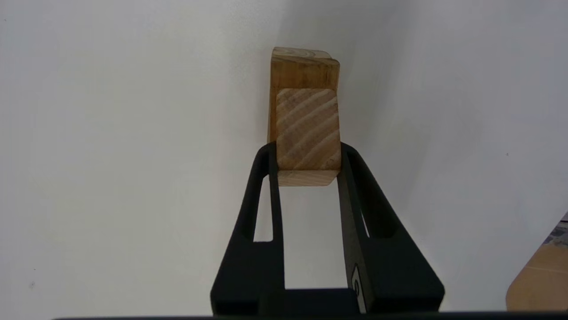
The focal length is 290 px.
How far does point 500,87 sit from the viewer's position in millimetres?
165

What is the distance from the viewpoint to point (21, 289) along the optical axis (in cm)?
26.8

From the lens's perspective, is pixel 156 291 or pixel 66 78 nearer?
pixel 66 78

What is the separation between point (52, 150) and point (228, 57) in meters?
0.14

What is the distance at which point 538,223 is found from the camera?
210 millimetres

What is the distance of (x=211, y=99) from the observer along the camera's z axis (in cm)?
17.4

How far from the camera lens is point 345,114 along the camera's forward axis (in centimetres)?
17.6

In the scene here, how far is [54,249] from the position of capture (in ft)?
0.79

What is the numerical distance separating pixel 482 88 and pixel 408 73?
4.5 cm

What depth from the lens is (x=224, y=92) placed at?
0.17 metres

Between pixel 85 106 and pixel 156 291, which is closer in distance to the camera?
pixel 85 106

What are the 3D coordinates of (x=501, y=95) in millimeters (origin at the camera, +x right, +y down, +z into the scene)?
(125, -40, 167)

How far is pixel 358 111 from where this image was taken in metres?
0.17

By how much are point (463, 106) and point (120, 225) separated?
0.26 m

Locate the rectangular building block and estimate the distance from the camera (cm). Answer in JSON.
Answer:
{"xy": [308, 134], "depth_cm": 11.6}

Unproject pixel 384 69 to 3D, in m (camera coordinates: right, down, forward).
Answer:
(0.055, -0.054, 0.162)

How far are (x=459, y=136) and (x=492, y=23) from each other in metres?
0.06

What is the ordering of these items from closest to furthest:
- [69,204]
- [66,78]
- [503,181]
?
1. [66,78]
2. [503,181]
3. [69,204]
